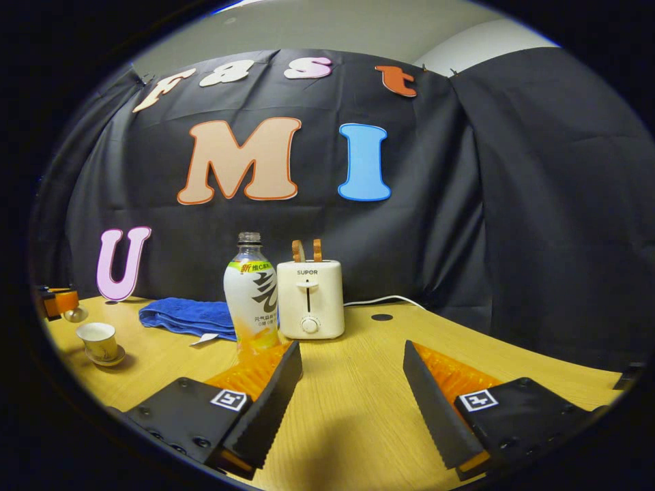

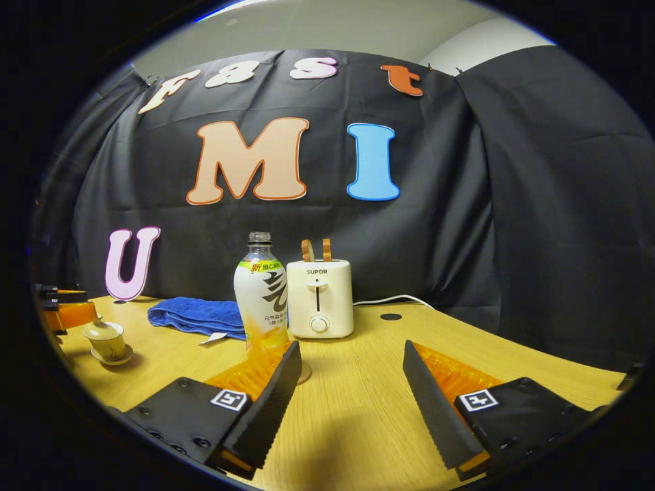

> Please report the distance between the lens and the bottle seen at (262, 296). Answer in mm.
227 mm
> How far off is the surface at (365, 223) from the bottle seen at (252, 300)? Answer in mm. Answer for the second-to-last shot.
485 mm
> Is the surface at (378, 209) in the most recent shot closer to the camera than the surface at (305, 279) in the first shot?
no
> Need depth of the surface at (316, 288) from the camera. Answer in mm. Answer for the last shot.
389 mm
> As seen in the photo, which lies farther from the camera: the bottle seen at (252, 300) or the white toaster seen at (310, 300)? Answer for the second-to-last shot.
the white toaster
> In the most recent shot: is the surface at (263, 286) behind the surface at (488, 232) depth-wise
no
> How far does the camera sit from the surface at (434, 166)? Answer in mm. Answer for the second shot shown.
621 mm
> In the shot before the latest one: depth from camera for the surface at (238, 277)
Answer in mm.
223 mm
